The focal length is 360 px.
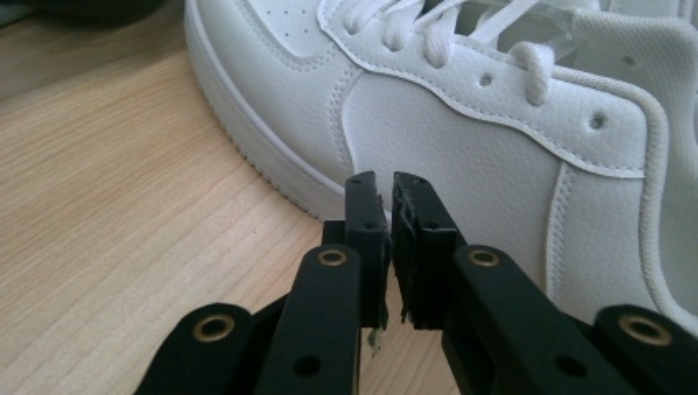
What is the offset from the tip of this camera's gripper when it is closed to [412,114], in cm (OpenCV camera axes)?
(1.2, -3.0, 1.0)

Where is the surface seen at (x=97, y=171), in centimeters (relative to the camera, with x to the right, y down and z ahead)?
(-10.4, -1.1, 14.6)

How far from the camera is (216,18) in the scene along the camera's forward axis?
0.469 feet

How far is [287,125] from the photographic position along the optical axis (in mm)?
138

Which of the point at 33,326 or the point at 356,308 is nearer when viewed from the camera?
the point at 356,308

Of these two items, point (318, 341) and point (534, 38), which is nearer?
point (318, 341)

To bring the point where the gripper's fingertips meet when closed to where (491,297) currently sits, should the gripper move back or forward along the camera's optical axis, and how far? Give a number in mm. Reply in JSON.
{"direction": "back", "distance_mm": 49}

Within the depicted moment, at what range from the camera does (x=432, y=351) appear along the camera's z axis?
15.3 cm

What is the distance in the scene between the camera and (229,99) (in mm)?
151

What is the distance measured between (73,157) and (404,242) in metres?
0.14

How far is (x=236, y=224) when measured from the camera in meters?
0.15

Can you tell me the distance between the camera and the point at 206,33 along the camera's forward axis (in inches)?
5.90

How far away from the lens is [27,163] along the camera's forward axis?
0.460 feet

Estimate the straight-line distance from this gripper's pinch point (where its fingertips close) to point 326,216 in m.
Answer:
0.05

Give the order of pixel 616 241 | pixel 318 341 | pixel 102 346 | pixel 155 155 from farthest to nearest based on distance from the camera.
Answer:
pixel 155 155, pixel 102 346, pixel 616 241, pixel 318 341

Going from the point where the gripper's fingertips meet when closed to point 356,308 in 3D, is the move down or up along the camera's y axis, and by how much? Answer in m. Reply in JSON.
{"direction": "down", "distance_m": 0.017}

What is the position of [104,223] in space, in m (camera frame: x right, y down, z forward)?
(-0.096, 0.010, 0.139)

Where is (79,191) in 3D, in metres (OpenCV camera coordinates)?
(-0.107, -0.002, 0.141)

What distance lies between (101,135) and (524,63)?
0.545ft

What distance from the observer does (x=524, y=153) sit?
0.11 m

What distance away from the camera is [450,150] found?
0.12 meters

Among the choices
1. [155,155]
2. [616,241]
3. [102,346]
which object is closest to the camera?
[616,241]

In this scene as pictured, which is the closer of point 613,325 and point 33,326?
point 613,325

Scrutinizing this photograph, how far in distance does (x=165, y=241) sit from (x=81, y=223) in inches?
1.23

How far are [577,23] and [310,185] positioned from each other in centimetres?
11.0

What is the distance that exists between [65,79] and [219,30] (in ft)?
0.26
